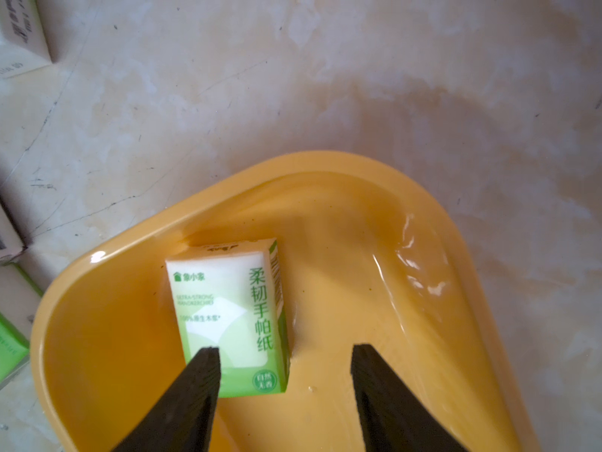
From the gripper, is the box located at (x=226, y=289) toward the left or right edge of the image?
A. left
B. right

A.

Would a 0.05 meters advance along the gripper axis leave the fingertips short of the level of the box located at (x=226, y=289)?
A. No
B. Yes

A.

